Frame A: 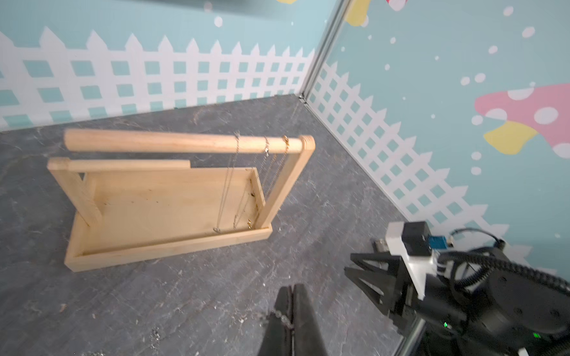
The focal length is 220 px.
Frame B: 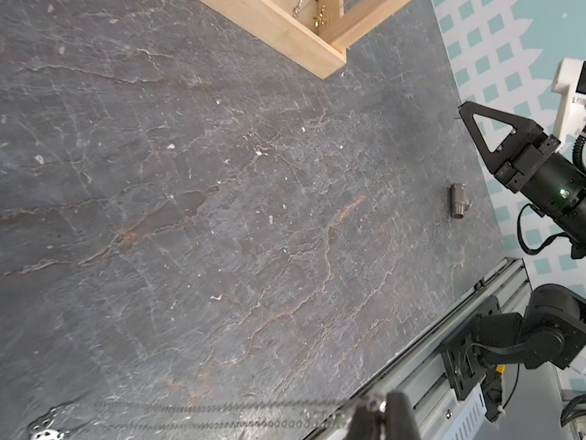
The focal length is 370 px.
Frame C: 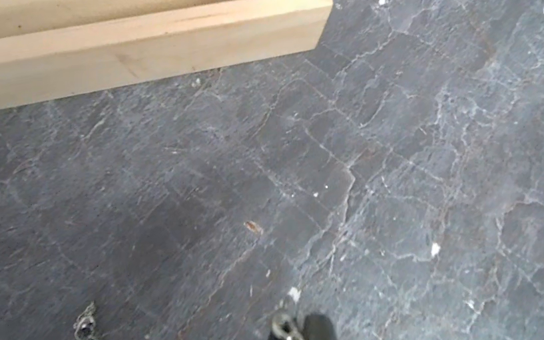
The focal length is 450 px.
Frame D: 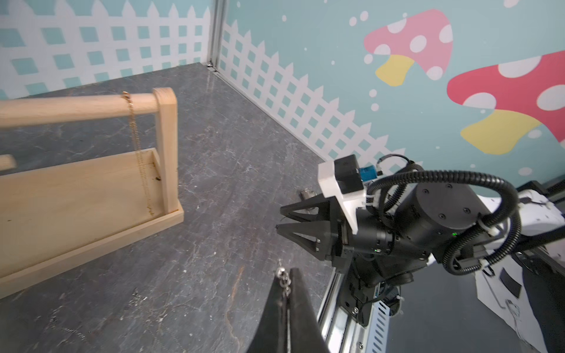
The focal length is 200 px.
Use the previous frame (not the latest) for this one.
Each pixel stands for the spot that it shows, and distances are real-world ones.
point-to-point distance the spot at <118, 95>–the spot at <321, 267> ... 93 millimeters.
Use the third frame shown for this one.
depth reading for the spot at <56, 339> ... 153 millimeters.
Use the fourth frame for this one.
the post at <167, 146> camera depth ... 235 millimeters.
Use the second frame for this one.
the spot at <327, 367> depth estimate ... 315 millimeters.
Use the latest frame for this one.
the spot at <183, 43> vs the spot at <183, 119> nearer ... The spot at <183, 119>.
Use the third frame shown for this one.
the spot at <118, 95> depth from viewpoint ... 164 millimeters.
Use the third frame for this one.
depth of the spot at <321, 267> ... 161 millimeters.
